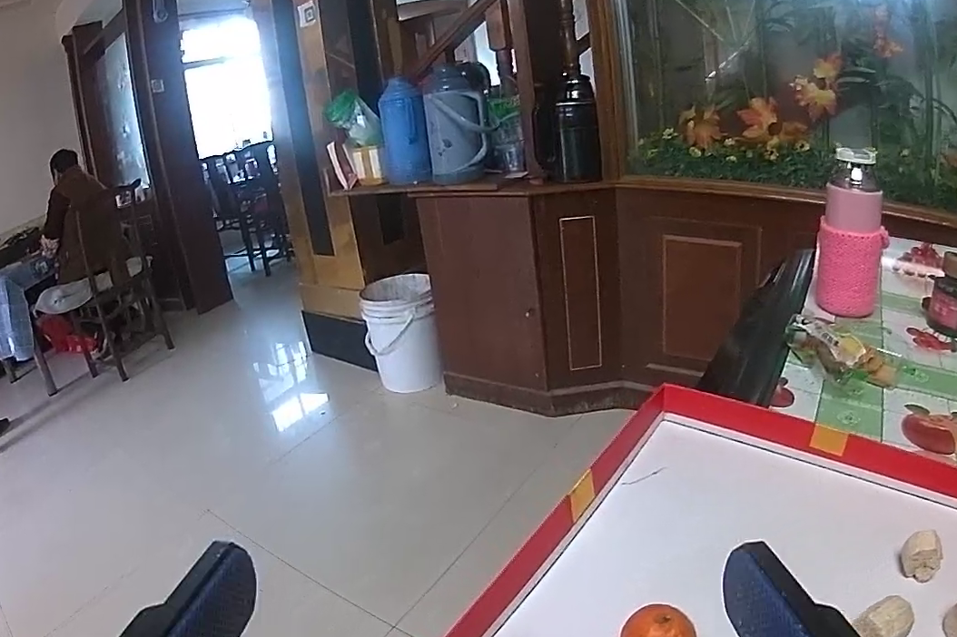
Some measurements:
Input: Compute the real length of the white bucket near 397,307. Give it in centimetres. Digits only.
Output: 43.7
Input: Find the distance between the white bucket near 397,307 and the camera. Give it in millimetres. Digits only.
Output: 1901
